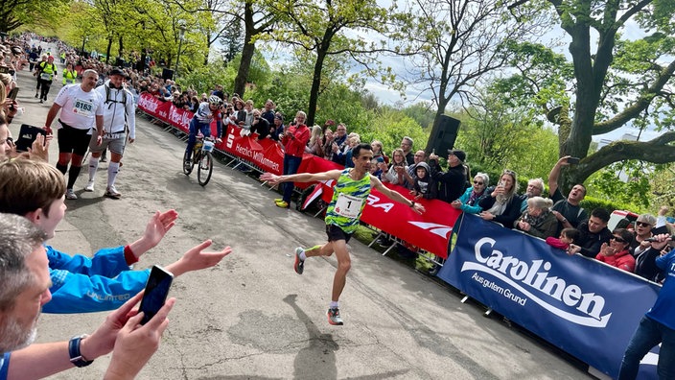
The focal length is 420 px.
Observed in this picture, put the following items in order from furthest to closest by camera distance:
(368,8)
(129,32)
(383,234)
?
(129,32)
(368,8)
(383,234)

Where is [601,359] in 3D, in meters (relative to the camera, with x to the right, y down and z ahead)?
(3.12, 2.00, 4.96)

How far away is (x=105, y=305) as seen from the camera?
2016mm

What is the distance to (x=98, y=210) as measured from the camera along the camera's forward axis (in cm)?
659

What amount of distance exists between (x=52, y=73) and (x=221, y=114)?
30.1ft

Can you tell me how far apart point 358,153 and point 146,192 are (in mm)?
4919

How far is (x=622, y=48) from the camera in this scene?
56.0ft

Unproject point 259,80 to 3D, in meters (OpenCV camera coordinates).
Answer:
(-9.27, -13.02, 49.78)

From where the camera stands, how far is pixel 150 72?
139 feet

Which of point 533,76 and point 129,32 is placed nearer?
point 533,76

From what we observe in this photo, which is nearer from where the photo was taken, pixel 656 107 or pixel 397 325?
pixel 397 325

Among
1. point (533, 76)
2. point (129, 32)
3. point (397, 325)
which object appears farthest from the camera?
point (129, 32)

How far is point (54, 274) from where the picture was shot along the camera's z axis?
1990mm

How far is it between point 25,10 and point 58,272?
154ft

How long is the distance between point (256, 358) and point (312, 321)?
993 millimetres

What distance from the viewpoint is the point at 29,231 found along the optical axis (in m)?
1.29

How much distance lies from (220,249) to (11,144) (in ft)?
9.13

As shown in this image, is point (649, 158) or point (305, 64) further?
point (305, 64)

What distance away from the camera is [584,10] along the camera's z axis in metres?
12.7

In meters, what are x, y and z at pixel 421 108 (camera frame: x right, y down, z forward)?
(3.77, -3.64, 18.84)

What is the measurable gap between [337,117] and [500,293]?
27524 millimetres

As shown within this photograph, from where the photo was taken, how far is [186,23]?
3073 cm

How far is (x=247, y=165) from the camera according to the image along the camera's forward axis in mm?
13078
